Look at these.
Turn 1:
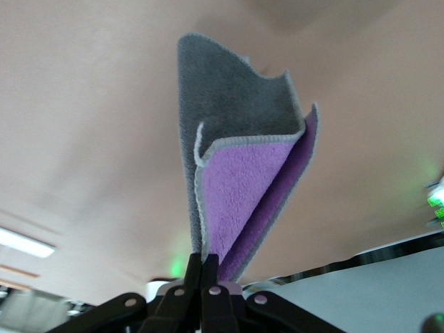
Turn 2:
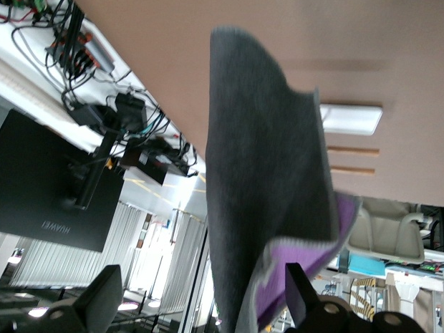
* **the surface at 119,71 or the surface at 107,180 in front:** the surface at 119,71
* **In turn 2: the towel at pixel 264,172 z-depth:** 18.7 centimeters
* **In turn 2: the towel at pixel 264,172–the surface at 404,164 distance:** 73.7 centimeters
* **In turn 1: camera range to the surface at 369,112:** 43.2 centimeters
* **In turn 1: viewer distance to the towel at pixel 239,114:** 23.6 centimeters
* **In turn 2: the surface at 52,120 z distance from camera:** 107.3 centimeters
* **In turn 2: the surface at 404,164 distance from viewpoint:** 75.3 centimeters
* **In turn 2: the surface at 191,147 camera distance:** 104.5 centimeters
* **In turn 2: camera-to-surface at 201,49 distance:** 54.2 centimeters
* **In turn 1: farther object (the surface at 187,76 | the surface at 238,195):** the surface at 187,76
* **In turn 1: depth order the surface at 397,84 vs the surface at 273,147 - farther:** the surface at 397,84
